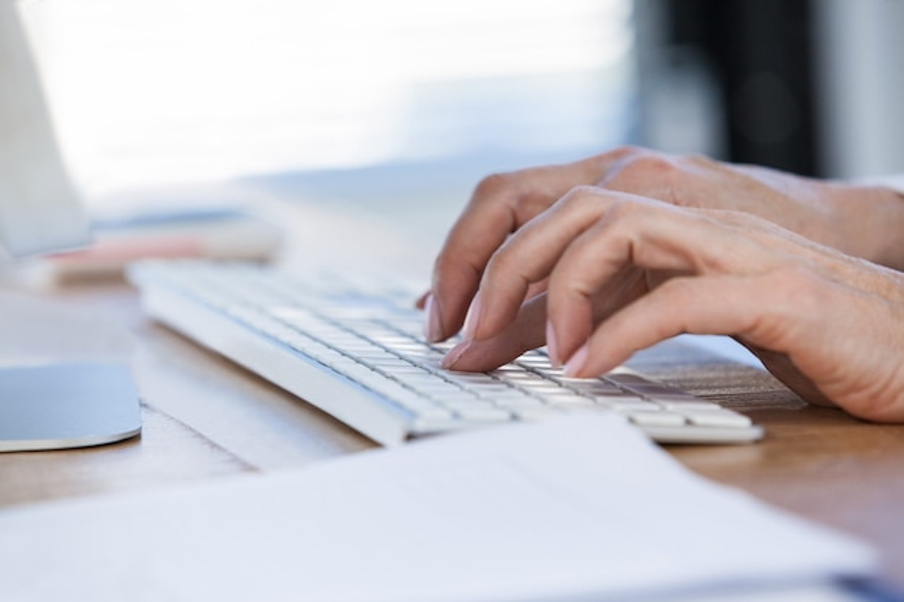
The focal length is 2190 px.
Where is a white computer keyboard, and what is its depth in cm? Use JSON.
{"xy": [393, 357], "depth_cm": 73.7}
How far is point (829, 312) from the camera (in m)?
0.665
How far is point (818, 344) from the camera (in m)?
0.668
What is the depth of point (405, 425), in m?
0.645
